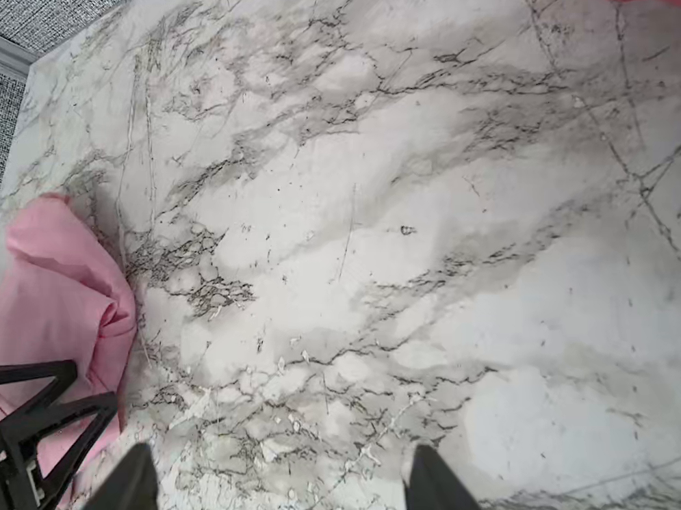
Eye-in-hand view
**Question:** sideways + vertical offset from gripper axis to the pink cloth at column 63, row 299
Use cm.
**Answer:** left 17.9 centimeters, down 14.5 centimeters

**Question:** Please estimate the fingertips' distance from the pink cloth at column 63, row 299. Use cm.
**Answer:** 34.0 centimeters

